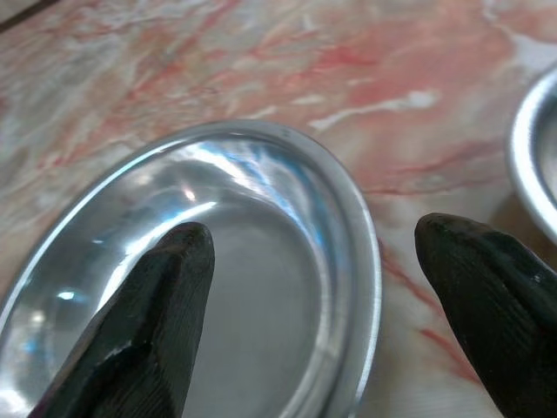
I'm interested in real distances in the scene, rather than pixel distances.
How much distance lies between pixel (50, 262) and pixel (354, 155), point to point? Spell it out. one hundred seventy-one millimetres
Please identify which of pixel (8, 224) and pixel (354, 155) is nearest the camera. pixel (354, 155)
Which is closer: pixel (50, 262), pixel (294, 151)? pixel (294, 151)
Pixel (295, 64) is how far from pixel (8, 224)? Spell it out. two hundred seventy-two millimetres
